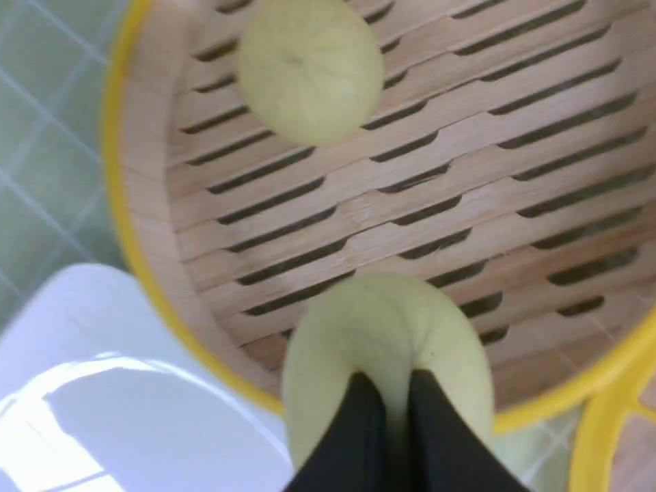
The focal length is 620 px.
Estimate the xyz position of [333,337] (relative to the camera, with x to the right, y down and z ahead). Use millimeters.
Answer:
(1, 18, 121)

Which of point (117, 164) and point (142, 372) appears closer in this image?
point (117, 164)

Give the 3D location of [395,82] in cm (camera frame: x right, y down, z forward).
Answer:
(2.8, -6.7, 25.3)

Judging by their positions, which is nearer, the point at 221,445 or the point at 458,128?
the point at 458,128

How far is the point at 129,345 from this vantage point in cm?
29.4

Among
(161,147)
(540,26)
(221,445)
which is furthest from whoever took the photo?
(221,445)

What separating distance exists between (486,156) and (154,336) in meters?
0.17

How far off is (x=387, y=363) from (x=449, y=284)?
0.453ft

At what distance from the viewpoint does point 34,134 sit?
0.33 metres

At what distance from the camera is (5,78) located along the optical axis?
0.34 meters

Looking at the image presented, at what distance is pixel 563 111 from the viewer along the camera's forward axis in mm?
236

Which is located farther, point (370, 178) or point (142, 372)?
point (142, 372)

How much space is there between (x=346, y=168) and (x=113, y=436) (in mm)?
175

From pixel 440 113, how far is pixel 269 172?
7.5 cm

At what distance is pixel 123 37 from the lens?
24.0 centimetres

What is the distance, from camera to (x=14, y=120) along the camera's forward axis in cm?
33.7

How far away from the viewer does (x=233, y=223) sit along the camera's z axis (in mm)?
267

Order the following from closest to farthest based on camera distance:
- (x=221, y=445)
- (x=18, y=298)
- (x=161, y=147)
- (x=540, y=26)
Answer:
1. (x=540, y=26)
2. (x=161, y=147)
3. (x=221, y=445)
4. (x=18, y=298)

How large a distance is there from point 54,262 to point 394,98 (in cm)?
19.5

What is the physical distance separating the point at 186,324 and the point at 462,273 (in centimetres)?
11.1

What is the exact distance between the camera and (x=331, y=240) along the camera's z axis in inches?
10.10

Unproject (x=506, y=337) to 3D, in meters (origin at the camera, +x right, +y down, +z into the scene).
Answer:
(0.069, 0.035, 0.235)

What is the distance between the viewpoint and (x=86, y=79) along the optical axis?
326 millimetres
